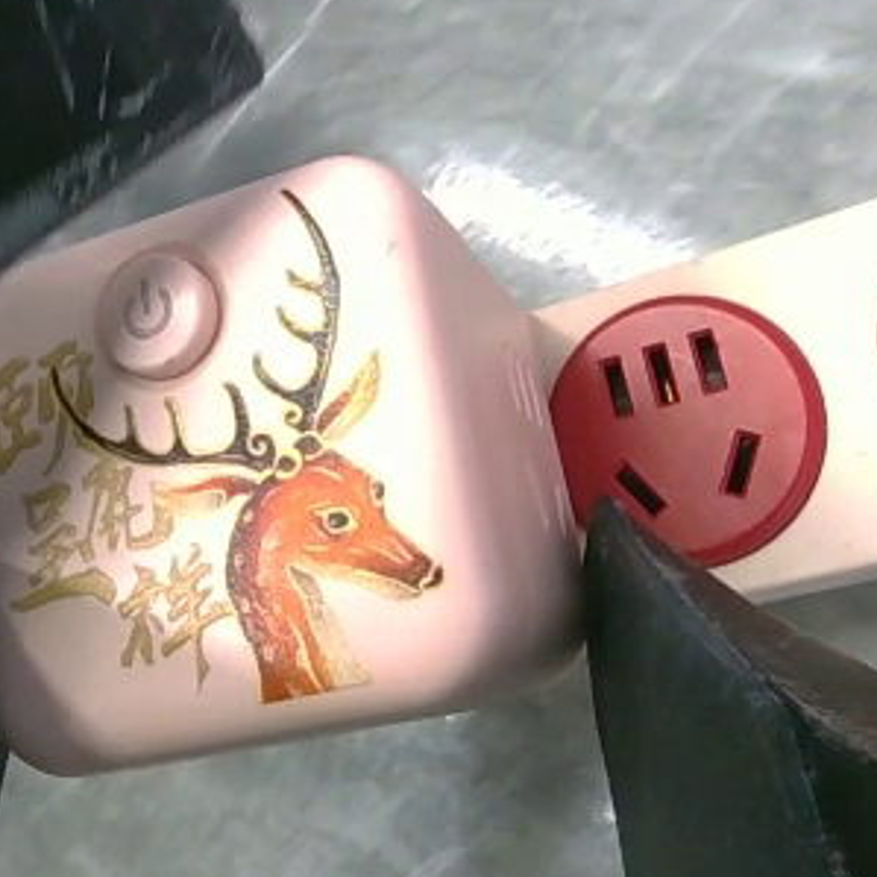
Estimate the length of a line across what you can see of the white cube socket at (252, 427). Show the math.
True size ~ 5.3 cm
Edge pixels: (213, 201), (307, 735)
Size in the image = sqrt((307 - 213)**2 + (735 - 201)**2) = 542 px
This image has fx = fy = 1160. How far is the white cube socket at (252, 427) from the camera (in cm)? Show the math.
Depth = focal length * true size / size in the image = 1160 * 5.3 / 542 = 11.3 cm
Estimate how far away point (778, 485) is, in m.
0.143
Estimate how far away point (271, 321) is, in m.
0.112
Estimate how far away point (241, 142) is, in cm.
22.8
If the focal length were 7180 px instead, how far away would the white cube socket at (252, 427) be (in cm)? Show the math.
Depth = focal length * true size / size in the image = 7180 * 5.3 / 542 = 70.2 cm
